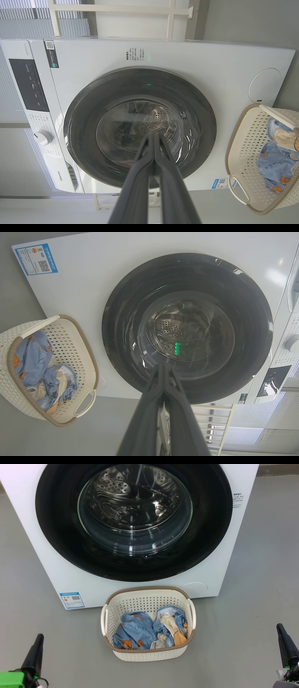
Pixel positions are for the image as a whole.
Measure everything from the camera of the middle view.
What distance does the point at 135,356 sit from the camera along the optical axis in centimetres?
50.6

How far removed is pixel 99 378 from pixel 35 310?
31.1 centimetres

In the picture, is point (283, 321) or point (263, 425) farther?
point (263, 425)

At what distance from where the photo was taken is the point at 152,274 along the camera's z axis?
0.344 meters

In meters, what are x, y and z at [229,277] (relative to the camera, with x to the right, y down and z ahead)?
(0.172, -0.146, 0.313)

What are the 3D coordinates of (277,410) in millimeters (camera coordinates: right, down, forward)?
(1480, 788, 1619)

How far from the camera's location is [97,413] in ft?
2.749

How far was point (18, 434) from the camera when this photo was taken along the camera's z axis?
441 mm

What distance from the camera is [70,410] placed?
0.488 m

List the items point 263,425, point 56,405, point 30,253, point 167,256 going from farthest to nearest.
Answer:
point 263,425
point 56,405
point 30,253
point 167,256

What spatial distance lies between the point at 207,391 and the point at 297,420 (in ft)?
6.924

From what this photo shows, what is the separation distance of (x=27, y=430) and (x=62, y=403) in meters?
0.110

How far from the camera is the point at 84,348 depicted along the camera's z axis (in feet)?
1.752

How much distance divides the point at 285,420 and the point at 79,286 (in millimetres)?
2481

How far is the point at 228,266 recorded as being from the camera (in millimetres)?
301

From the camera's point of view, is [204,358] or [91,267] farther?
[204,358]

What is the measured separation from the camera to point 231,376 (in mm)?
462

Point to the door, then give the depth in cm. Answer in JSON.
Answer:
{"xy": [124, 303], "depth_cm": 39.9}
